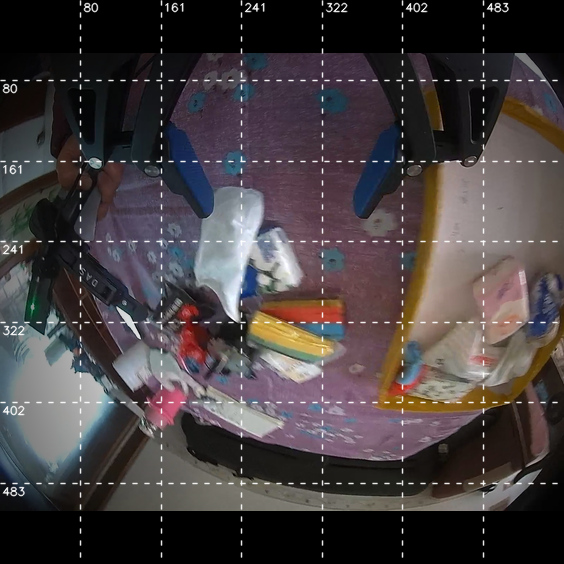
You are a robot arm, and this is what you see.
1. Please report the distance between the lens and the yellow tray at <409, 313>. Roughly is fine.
145mm
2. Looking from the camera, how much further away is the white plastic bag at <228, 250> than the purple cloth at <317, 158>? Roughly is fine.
21mm
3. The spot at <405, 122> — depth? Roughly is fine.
46mm
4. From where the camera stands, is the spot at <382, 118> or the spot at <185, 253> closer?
the spot at <382, 118>
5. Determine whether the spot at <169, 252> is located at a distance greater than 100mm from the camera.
yes
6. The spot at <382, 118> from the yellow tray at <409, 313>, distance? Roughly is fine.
145mm
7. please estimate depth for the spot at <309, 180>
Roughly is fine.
151mm
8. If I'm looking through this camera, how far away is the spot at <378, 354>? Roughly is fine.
215mm
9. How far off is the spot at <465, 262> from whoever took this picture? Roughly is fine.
133mm
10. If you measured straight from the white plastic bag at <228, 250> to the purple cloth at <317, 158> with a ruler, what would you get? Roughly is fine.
96mm
